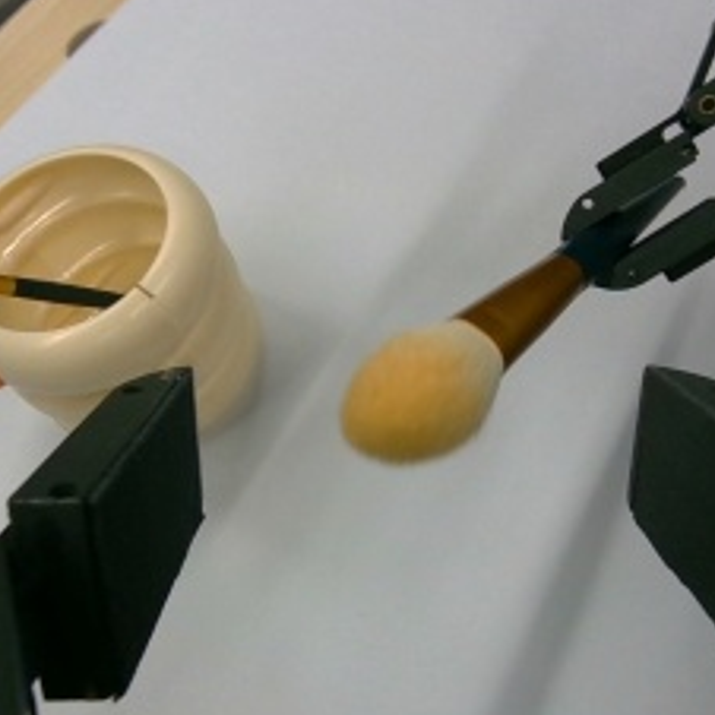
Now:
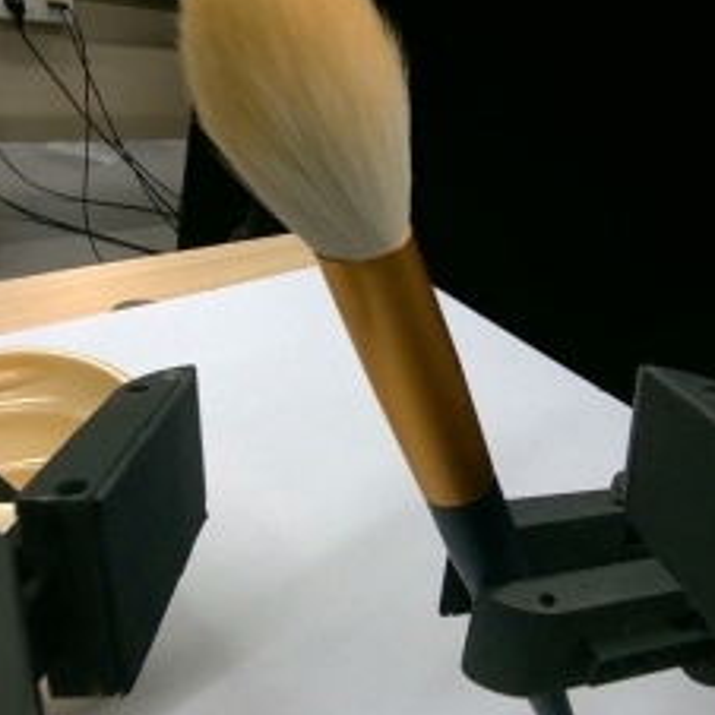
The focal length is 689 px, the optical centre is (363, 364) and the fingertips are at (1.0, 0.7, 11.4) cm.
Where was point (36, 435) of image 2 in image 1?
[81, 230]
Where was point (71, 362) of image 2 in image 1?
[65, 159]
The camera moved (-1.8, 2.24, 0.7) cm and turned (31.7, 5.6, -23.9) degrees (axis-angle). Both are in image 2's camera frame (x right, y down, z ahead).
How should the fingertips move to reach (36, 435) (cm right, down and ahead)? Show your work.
Match in image 1: (81, 230)
Lens distortion: small
Corrected for the turn = (81, 230) rotated by (-31.7, -5.6, 23.9) degrees = (1, 488)
Parallax in y = 488 - 435 = 53 px
Pixels from centre = 488 - 364 = 124 px
Depth = (focal length * move down - pixels from centre * move ahead) / parallax = (689 * 2.24 - 124 * 0.7) / 53 = (1543.36 - 86.8) / 53 = 1456.56 / 53 = 27.5 cm
Right of the camera = (x - centre x) * depth / focal length = (36 - 363) * 27.5 / 689 = -13.1 cm
Down from the camera = (y - centre y) * depth / focal length = (435 - 364) * 27.5 / 689 = 2.8 cm
Offset = (right, down, depth) - fingertips = (-13.1, 2.8, 27.5) - (1.0, 0.7, 11.4) = (-14.1, 2.1, 16.1) cm
Between the fingers? no
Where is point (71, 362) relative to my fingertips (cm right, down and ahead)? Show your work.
Match in image 1: (65, 159)
Lens distortion: small
Corrected for the turn = (65, 159) rotated by (-31.7, -5.6, 23.9) degrees = (31, 421)
Parallax in y = 421 - 362 = 59 px
Pixels from centre = 421 - 364 = 57 px
Depth = (focal length * move down - pixels from centre * move ahead) / parallax = (689 * 2.24 - 57 * 0.7) / 59 = (1543.36 - 39.9) / 59 = 1503.46 / 59 = 25.5 cm
Right of the camera = (x - centre x) * depth / focal length = (71 - 363) * 25.5 / 689 = -10.8 cm
Down from the camera = (y - centre y) * depth / focal length = (362 - 364) * 25.5 / 689 = -0.1 cm
Offset = (right, down, depth) - fingertips = (-10.8, -0.1, 25.5) - (1.0, 0.7, 11.4) = (-11.8, -0.8, 14.1) cm
Between the fingers? no
